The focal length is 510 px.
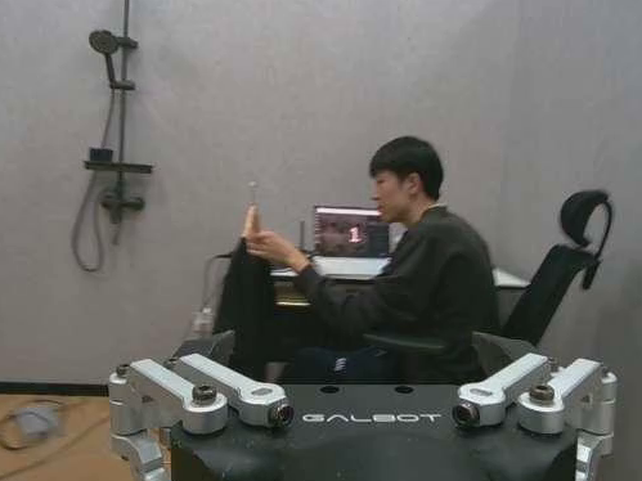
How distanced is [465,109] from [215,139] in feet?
3.921

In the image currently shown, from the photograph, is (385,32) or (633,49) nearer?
(633,49)

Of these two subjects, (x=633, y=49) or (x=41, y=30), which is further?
(x=41, y=30)

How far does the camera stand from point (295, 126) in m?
2.349

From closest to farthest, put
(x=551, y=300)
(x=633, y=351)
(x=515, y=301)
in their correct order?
(x=551, y=300)
(x=633, y=351)
(x=515, y=301)

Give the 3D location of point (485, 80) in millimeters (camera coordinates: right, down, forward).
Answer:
(793, -773, 2381)

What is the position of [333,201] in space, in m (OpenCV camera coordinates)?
(0.062, -0.190, 2.407)

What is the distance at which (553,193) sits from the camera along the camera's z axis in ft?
6.475

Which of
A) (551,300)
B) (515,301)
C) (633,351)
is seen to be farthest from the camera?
(515,301)

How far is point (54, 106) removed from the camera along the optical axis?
2.262 meters

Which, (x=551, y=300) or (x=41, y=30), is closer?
(x=551, y=300)

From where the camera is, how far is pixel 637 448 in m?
1.461

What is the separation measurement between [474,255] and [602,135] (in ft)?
2.437

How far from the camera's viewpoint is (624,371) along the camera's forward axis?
60.03 inches

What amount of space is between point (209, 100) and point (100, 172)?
0.596m

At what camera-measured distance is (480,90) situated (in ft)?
7.829

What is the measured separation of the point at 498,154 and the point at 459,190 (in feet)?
0.849

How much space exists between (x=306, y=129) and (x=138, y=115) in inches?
30.41

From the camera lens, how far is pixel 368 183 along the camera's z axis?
2.381 metres

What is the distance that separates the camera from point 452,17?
7.654ft

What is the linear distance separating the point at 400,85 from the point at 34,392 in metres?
2.268

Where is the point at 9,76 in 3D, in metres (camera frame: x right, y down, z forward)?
(-1.390, -0.735, 2.233)

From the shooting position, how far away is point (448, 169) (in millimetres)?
2417
